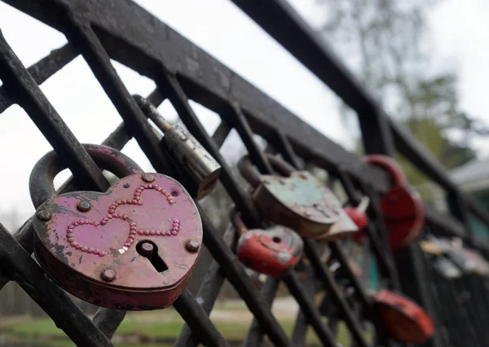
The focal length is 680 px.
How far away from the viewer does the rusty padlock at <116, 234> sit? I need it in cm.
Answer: Approximately 29.3 cm.
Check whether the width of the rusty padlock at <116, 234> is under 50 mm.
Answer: no
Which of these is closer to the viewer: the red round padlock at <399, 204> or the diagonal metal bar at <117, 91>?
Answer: The diagonal metal bar is closer.
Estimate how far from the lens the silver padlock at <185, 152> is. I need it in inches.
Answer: Approximately 14.3 in.
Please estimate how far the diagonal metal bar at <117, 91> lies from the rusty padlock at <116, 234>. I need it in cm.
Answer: Estimated: 10.6 cm.
